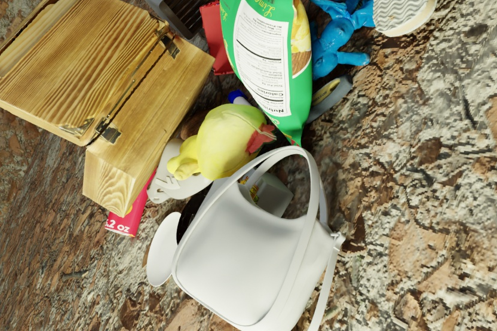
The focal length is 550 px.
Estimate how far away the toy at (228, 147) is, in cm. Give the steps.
Edge pixels: (176, 179), (258, 108)
Actual size ≈ 16.2 cm
Apparent size = √((258 − 176)² + (179 − 108)²) = 108 px
Depth = focal length × actual size ÷ apparent size = 550 × 16.2 ÷ 108 = 82.5 cm
